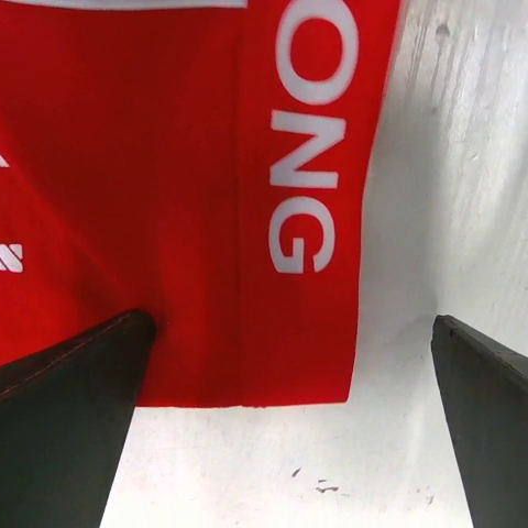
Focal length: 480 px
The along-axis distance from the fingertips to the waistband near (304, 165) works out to 0.02 meters.
